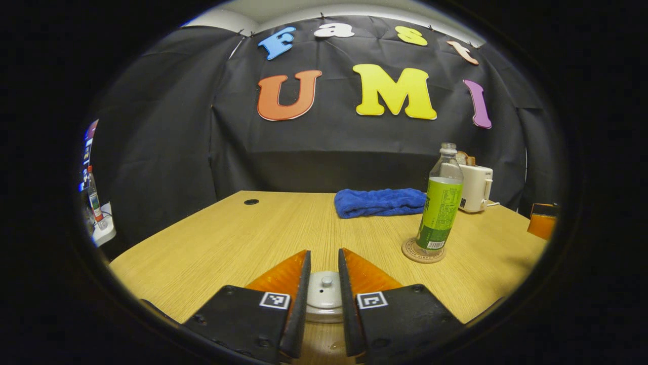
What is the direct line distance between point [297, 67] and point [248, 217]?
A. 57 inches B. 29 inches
B
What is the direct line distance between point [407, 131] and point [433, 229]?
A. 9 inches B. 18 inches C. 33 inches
B
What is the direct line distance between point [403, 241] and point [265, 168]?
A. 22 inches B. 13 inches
A
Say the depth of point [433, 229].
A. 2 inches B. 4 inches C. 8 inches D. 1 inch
C
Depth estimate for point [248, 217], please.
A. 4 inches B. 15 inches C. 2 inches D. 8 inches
B
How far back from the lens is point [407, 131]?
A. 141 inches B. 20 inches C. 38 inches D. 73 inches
B
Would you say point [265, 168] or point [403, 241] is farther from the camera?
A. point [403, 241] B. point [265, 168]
B
